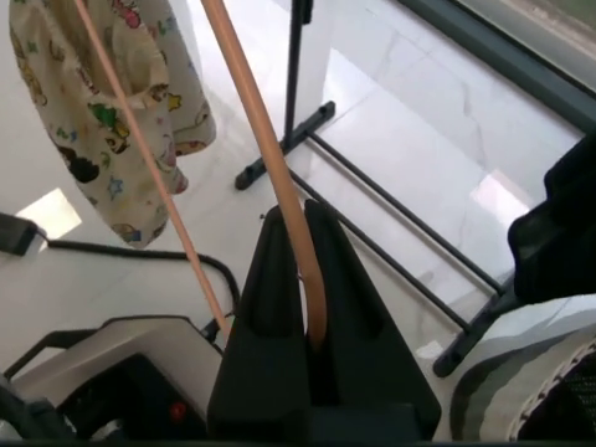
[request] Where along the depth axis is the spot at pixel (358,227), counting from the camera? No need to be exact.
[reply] about 1096mm
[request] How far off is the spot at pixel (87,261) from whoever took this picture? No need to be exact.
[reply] about 1011mm
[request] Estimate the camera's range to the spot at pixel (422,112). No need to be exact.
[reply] about 1252mm
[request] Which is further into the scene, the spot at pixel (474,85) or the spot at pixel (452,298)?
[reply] the spot at pixel (474,85)
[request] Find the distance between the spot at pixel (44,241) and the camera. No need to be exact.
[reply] about 1018mm
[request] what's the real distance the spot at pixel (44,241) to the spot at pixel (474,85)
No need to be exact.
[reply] about 1345mm
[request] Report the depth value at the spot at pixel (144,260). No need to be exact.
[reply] about 1029mm
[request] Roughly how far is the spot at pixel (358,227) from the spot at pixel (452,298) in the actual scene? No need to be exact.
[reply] about 293mm
